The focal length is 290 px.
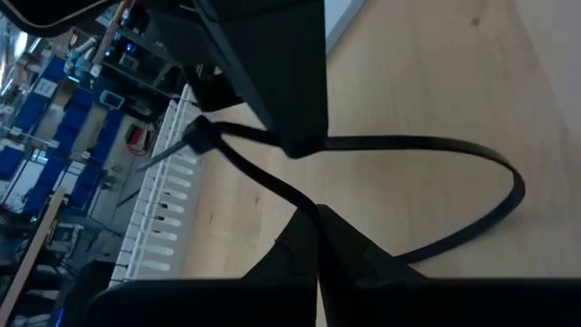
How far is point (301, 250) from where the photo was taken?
2.76 inches

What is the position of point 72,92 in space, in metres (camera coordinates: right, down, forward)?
(-2.602, -0.873, 3.436)

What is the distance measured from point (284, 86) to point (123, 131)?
4050 millimetres

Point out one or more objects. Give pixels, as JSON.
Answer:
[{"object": "ziptie", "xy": [436, 143]}]

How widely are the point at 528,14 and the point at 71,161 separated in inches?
167.52

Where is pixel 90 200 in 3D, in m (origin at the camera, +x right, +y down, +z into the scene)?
(-2.386, 0.403, 3.439)

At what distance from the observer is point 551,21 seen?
0.117 meters

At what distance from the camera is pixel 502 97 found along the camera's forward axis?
0.120m

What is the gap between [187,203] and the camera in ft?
0.994

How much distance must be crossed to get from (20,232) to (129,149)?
5.851 feet

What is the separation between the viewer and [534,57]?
11.6 cm

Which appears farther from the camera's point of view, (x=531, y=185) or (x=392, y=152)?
(x=392, y=152)

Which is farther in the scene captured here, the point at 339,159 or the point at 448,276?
the point at 339,159

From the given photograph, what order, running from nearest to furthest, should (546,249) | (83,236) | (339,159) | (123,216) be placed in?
(546,249), (339,159), (83,236), (123,216)

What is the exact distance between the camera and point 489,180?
112 millimetres

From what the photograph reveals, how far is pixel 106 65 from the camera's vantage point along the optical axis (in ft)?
10.188

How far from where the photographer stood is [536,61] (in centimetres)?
11.5

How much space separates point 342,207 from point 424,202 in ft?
0.150
